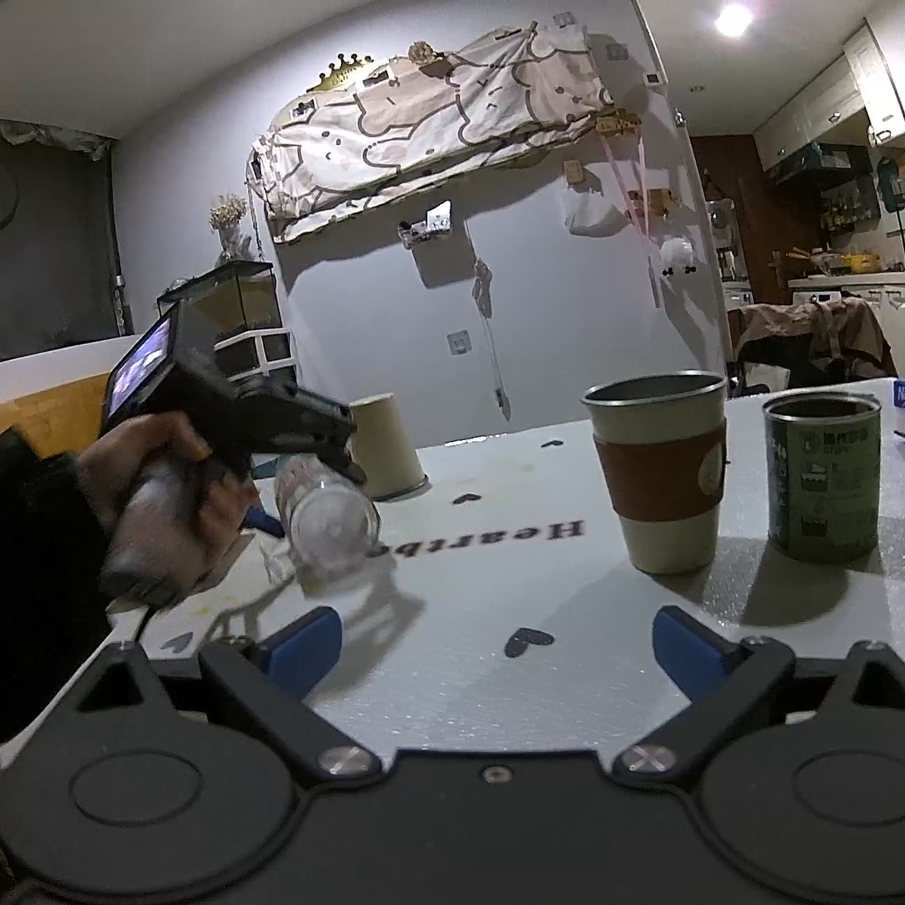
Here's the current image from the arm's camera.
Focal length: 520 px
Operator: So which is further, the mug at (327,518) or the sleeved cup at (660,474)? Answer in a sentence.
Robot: Of the two, the mug at (327,518) and the sleeved cup at (660,474), the farther is the mug.
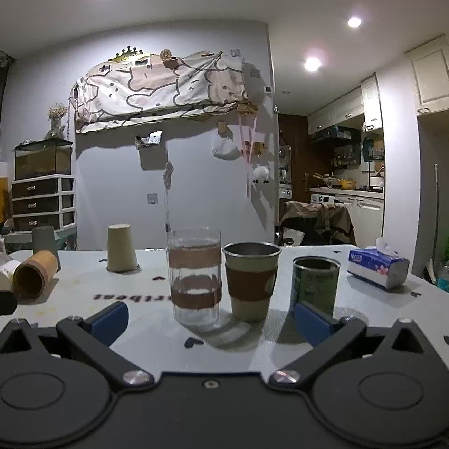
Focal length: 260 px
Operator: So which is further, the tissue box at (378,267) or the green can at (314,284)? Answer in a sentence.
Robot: Of the two, the tissue box at (378,267) and the green can at (314,284), the farther is the tissue box.
